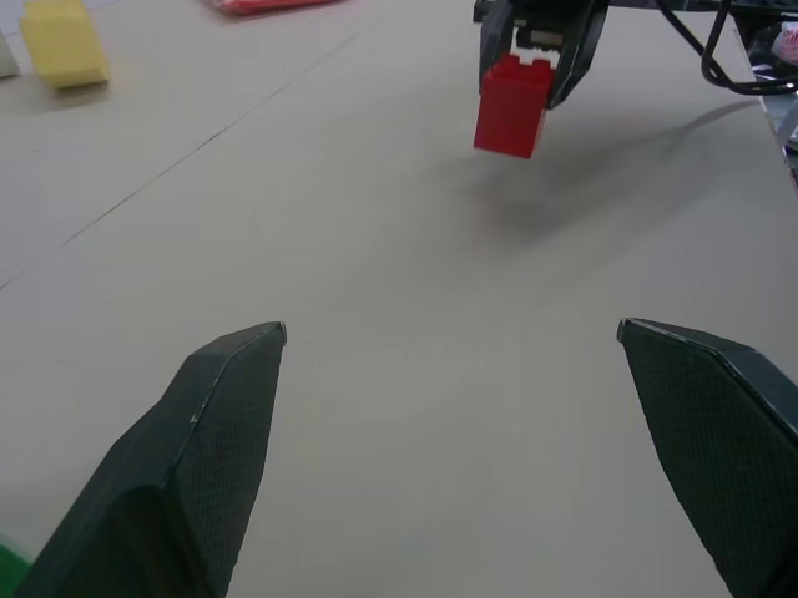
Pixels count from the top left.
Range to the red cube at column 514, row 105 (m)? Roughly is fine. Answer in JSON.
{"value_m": 0.26}
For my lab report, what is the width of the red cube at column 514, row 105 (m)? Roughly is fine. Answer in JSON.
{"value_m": 0.04}
